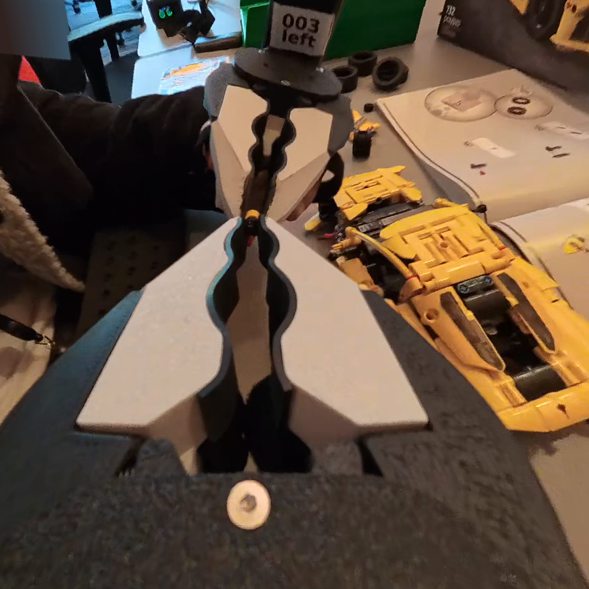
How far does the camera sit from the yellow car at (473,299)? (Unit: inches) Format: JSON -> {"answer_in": 9.2}
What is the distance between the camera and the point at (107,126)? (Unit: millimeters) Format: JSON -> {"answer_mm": 319}
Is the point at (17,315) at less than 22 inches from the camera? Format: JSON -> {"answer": true}
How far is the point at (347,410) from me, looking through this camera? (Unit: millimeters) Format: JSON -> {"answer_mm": 70}
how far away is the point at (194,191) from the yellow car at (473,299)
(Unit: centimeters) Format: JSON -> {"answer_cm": 26.0}
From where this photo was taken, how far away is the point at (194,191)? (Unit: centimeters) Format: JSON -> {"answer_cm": 34.2}
